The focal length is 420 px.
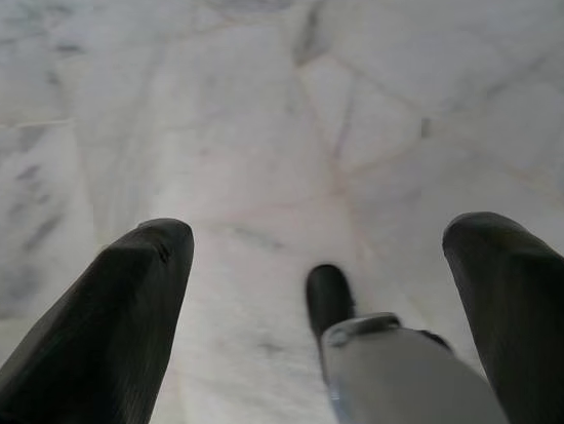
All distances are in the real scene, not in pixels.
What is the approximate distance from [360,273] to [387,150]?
0.639ft

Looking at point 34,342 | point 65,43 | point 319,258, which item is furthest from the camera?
point 65,43

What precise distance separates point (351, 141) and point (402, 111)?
0.096 meters

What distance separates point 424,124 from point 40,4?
0.705 m

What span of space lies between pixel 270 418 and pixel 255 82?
1.689ft

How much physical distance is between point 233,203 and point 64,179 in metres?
0.277

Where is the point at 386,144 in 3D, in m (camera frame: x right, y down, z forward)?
(0.162, -0.106, 0.650)

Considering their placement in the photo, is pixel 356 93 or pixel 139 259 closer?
pixel 139 259

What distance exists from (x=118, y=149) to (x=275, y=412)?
0.473 m

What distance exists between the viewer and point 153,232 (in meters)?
0.087

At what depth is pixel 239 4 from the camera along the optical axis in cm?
69.0

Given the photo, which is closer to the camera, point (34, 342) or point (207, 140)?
point (34, 342)

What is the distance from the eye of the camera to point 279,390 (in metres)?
0.621

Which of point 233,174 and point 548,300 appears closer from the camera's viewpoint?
point 548,300

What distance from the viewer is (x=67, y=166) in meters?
0.679

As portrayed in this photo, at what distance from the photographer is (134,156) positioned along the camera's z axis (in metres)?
0.673

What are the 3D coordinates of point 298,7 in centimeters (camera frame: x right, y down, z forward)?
(2.7, -33.5, 68.2)

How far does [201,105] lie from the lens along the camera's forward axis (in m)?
0.675

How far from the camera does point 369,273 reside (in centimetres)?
62.9

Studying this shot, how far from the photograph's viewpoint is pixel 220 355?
2.070ft

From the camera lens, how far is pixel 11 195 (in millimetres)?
679

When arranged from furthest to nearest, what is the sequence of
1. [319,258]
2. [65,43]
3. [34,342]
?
[65,43] > [319,258] > [34,342]

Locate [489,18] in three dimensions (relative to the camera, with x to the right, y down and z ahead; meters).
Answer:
(0.401, -0.373, 0.794)
